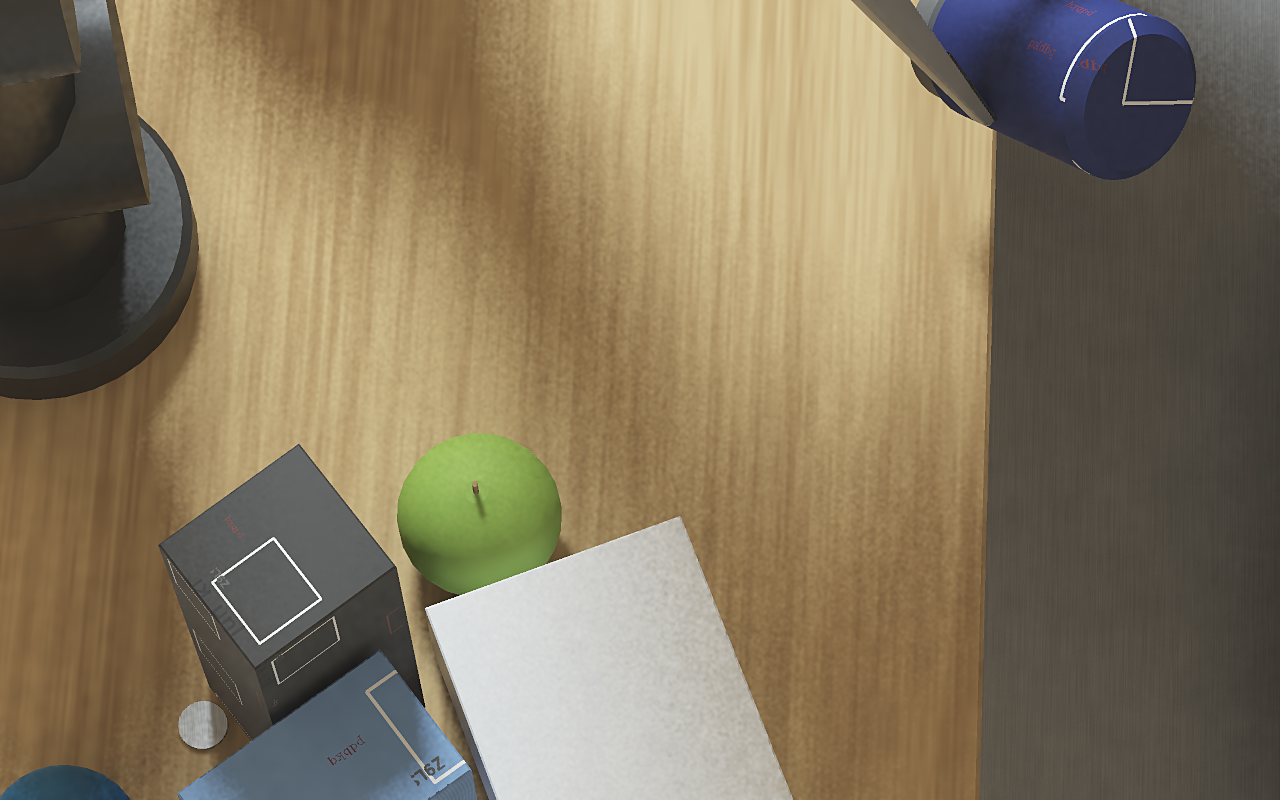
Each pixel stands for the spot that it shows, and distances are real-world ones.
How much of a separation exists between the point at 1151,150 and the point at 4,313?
499 mm

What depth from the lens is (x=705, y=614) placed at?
1.945 m

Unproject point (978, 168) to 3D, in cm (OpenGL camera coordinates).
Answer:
(15.1, 10.3, -207.8)

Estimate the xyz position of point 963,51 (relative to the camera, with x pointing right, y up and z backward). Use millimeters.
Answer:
(137, 147, -1971)

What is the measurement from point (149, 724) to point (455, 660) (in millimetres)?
148

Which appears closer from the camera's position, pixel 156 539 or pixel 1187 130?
pixel 156 539

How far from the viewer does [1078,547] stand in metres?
2.877

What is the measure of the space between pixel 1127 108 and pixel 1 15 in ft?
1.900

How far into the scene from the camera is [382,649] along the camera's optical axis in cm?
188.5

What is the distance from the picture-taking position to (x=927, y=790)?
6.506 ft

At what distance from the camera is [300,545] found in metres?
1.811

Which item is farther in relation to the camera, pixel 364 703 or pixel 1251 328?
pixel 1251 328

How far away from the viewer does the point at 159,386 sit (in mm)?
2048

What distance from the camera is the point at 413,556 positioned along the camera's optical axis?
6.492 ft

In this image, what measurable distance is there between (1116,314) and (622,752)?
3.500 feet

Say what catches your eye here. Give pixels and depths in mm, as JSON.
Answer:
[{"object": "box", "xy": [285, 593], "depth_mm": 1805}, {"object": "coin", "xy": [203, 725], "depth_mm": 1994}]

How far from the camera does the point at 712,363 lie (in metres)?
2.048

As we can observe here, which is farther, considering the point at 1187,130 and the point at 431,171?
the point at 1187,130
